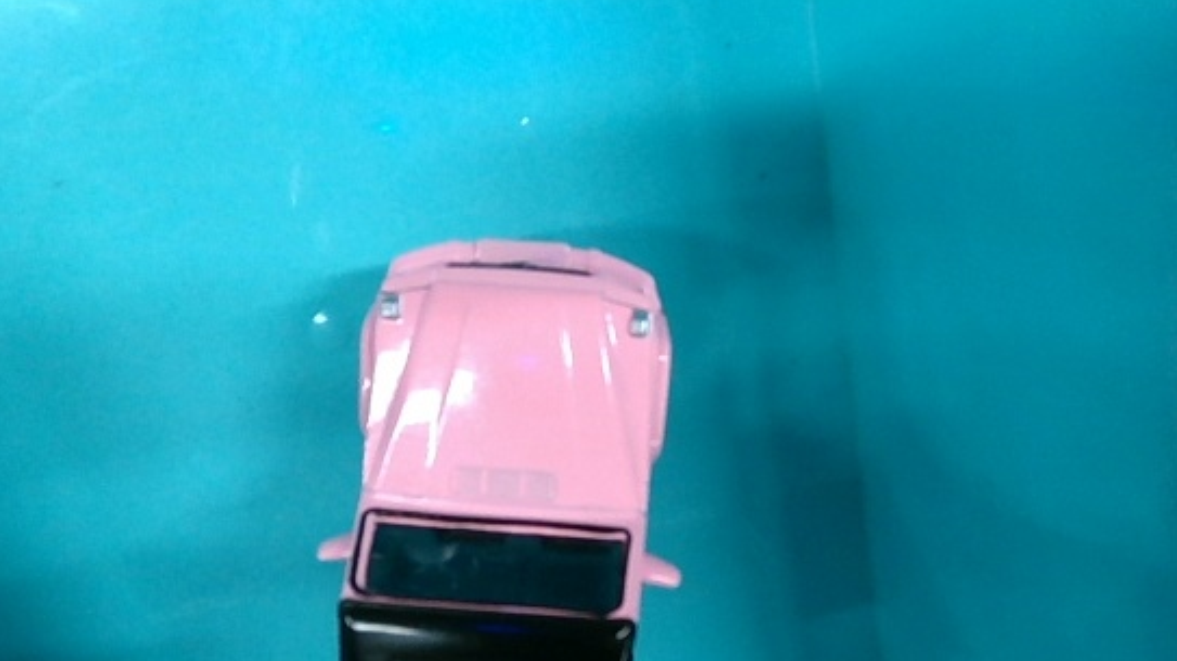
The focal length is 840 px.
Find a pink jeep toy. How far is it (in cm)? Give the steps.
Pixel: (514, 354)
Edge pixels: (496, 607), (524, 244)
Span in pixels = √((524 - 496)² + (607 - 244)²) = 364 px
Real span ≈ 6.3 cm
Depth = focal length · real span / span in pixels = 840 · 6.3 / 364 = 14.5 cm
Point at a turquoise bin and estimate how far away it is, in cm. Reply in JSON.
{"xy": [915, 152], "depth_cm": 16.0}
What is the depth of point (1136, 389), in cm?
13.2
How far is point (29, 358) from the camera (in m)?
0.17
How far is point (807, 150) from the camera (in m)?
0.18
